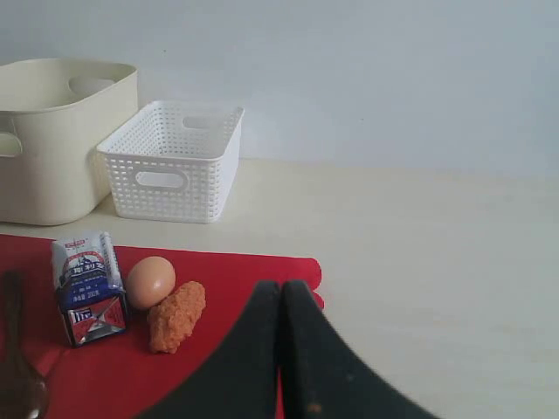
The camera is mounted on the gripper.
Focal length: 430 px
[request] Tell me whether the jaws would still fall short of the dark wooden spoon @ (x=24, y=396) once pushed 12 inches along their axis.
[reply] No.
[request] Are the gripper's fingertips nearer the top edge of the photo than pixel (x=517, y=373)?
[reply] Yes.
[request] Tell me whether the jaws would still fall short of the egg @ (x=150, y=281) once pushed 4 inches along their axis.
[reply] Yes.
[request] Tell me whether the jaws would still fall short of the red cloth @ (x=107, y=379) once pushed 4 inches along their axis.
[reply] Yes.
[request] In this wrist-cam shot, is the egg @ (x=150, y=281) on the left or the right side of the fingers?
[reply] Left.
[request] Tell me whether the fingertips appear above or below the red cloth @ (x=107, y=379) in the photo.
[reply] Above.
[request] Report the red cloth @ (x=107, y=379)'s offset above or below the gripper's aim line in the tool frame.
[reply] Down: 170 millimetres.
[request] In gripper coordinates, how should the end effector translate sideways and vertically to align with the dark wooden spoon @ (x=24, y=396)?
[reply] Left: 174 millimetres, down: 162 millimetres.
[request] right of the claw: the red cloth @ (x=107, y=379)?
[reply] No.
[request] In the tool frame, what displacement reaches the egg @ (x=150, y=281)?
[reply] Left: 109 millimetres, down: 129 millimetres, forward: 224 millimetres.
